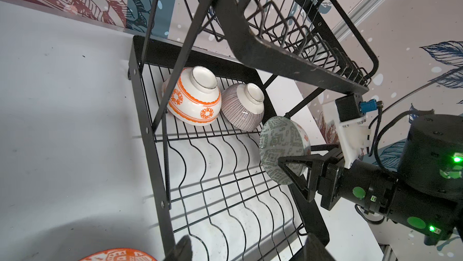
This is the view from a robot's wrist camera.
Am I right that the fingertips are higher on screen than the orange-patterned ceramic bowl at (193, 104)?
No
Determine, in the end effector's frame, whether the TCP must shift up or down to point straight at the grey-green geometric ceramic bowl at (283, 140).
Down
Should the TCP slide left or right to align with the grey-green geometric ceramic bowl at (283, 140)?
Right
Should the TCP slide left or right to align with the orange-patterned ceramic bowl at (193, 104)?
Left
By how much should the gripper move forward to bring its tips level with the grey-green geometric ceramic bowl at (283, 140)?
23.6 cm
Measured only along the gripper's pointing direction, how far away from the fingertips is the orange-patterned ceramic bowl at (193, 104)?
23.0 cm
